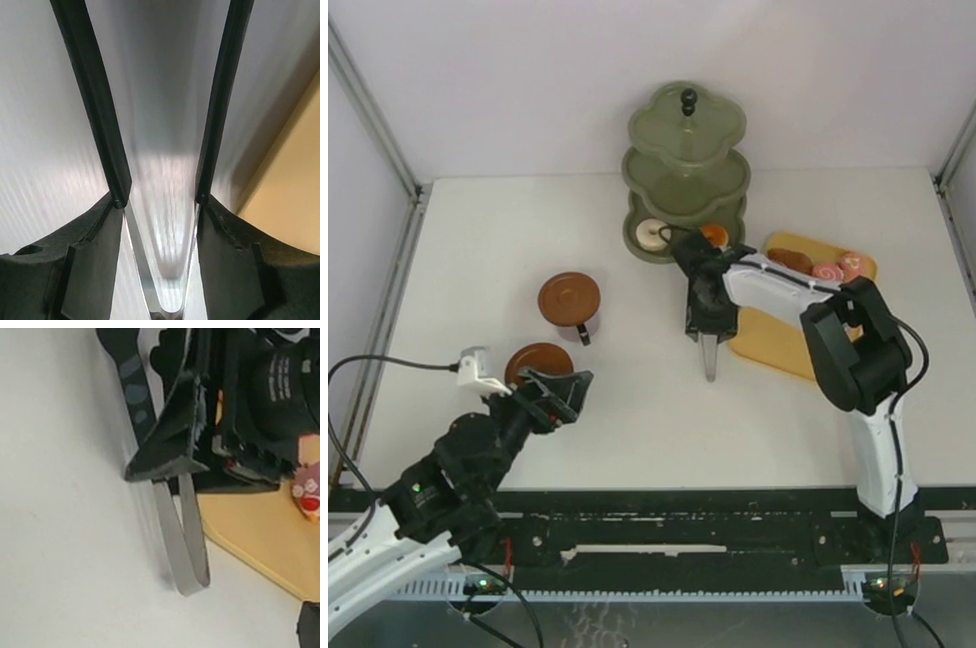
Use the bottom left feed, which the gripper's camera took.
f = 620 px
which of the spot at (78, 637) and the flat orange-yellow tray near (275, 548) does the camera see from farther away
The flat orange-yellow tray near (275, 548).
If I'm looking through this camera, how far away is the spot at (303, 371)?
Roughly 0.354 m.
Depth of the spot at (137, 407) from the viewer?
Roughly 0.461 m.
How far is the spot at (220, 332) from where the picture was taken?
Roughly 0.387 m.
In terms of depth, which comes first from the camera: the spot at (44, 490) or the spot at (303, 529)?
The spot at (44, 490).
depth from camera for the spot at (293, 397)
Roughly 0.360 m.
